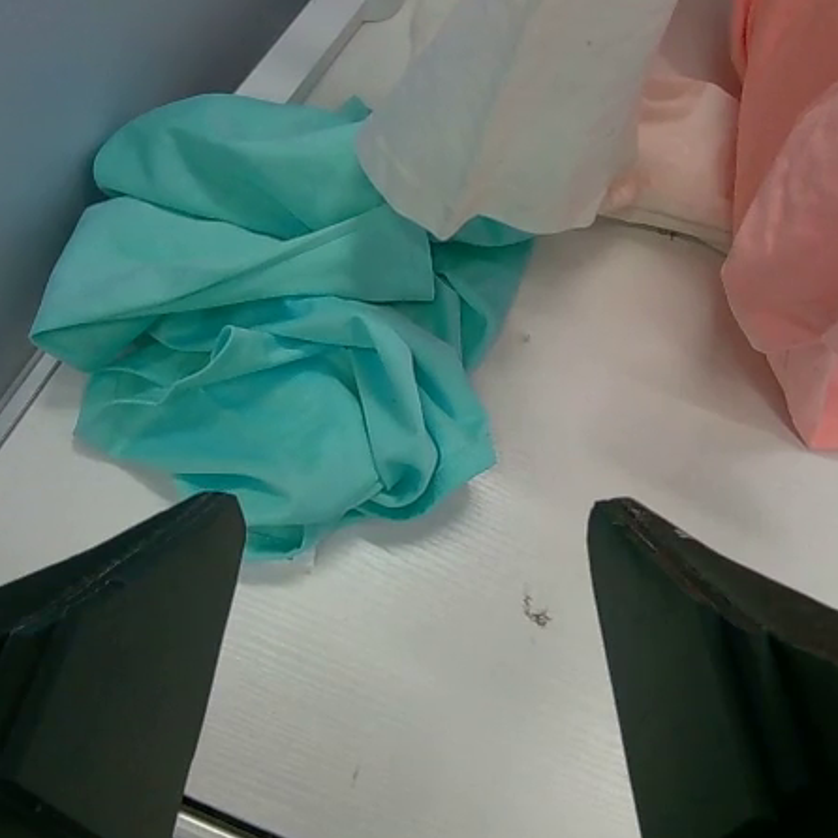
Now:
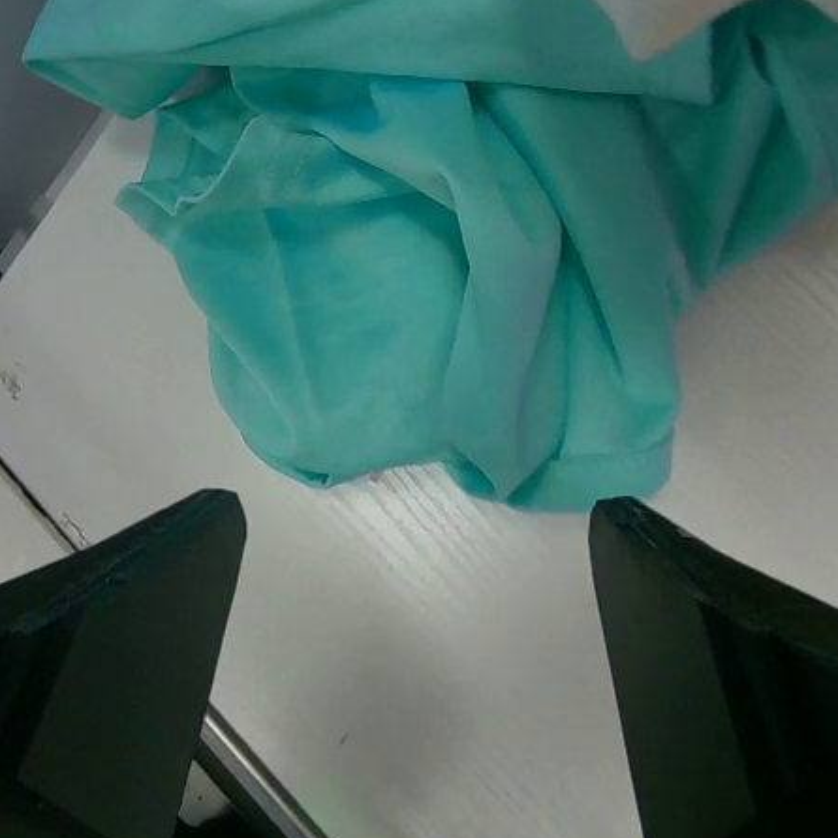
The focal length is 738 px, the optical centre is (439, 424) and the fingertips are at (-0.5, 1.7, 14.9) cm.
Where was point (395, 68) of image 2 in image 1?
[298, 290]
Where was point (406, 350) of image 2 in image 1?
[342, 431]
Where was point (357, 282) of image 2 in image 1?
[294, 410]
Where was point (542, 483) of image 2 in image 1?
[437, 480]
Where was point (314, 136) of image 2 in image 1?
[260, 330]
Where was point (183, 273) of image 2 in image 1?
[136, 466]
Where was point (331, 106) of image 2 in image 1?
[254, 324]
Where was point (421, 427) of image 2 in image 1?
[368, 462]
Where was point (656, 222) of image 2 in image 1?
[440, 343]
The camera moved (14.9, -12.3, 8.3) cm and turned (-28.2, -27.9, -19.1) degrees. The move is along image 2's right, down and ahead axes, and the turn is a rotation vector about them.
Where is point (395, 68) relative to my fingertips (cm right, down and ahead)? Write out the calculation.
Match in image 1: (298, 290)
Lens distortion: small
Without the rotation = (298, 290) rotated by (28.2, 27.9, 19.1) degrees = (828, -168)
Parallax in x = 828 - 395 = 433 px
Pixels from centre = 828 - 439 = 389 px
Depth = (focal length · move right - pixels from centre · move ahead) / parallax = (738 · 14.9 - 389 · 8.3) / 433 = (10996.2 - 3228.7) / 433 = 7767.5 / 433 = 17.9 cm
Right of the camera = (x - centre x) · depth / focal length = (395 - 439) · 17.9 / 738 = -1.1 cm
Down from the camera = (y - centre y) · depth / focal length = (68 - 424) · 17.9 / 738 = -8.6 cm
From the fingertips = (right, down, depth) - fingertips = (-1.1, -8.6, 17.9) - (-0.5, 1.7, 14.9) = (-0.6, -10.3, 3.0) cm
If I closed now, would that point be between the fingertips? no
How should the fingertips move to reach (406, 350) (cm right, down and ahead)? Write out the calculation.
Match in image 1: (342, 431)
Lens distortion: small
Without the rotation = (342, 431) rotated by (28.2, 27.9, 19.1) degrees = (803, 53)
Parallax in x = 803 - 406 = 397 px
Pixels from centre = 803 - 439 = 364 px
Depth = (focal length · move right - pixels from centre · move ahead) / parallax = (738 · 14.9 - 364 · 8.3) / 397 = (10996.2 - 3021.2) / 397 = 7975 / 397 = 20.1 cm
Right of the camera = (x - centre x) · depth / focal length = (406 - 439) · 20.1 / 738 = -0.9 cm
Down from the camera = (y - centre y) · depth / focal length = (350 - 424) · 20.1 / 738 = -2.0 cm
From the fingertips = (right, down, depth) - fingertips = (-0.9, -2.0, 20.1) - (-0.5, 1.7, 14.9) = (-0.4, -3.7, 5.2) cm
If I closed now, would that point be between the fingertips? no
